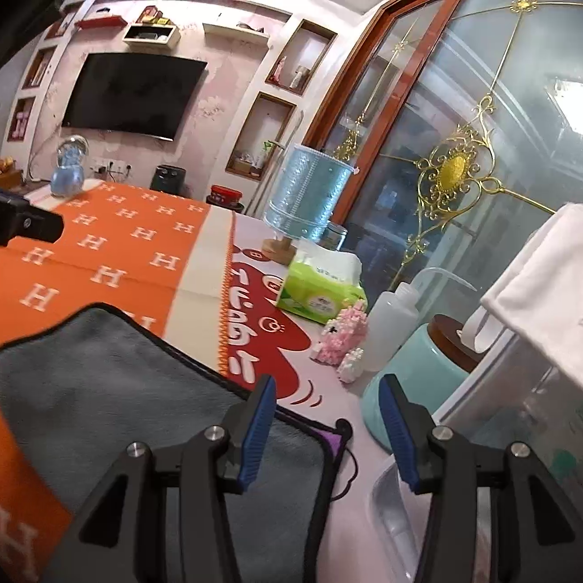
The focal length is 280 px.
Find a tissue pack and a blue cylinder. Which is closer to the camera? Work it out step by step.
Tissue pack: pixel (322, 282), depth ≈ 41.4 cm
Blue cylinder: pixel (312, 180), depth ≈ 49.0 cm
Compare the depths: 41.4 < 49.0
Closer: tissue pack
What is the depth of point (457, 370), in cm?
21.8
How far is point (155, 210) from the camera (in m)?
0.537
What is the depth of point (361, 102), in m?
0.958
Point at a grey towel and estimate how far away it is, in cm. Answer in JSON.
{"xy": [113, 369], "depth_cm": 18.8}
